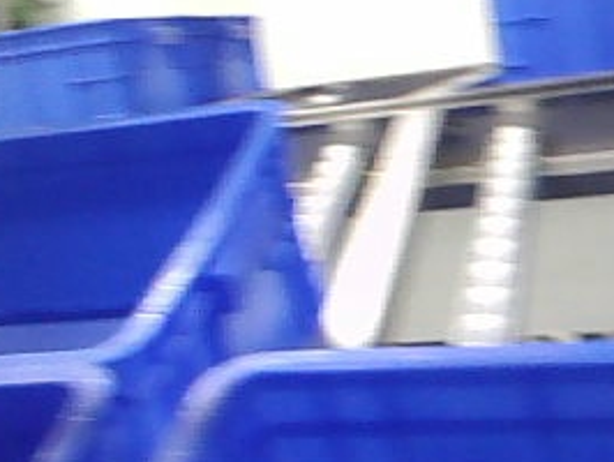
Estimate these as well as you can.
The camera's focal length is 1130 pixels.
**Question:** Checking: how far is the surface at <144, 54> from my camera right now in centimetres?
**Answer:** It's about 168.3cm away.

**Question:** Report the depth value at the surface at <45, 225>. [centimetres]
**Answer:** 89.6cm or so.

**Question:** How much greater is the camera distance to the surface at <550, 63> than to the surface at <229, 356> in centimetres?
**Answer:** Around 84.1cm deeper.

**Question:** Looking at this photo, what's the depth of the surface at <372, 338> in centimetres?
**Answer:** Looks like 80.5cm.

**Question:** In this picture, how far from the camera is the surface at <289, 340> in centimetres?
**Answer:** Looks like 76.4cm.

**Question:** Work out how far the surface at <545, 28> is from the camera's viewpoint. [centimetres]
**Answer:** The depth is 148.4cm.

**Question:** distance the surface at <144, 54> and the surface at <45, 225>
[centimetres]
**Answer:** Best guess: 82.8cm.

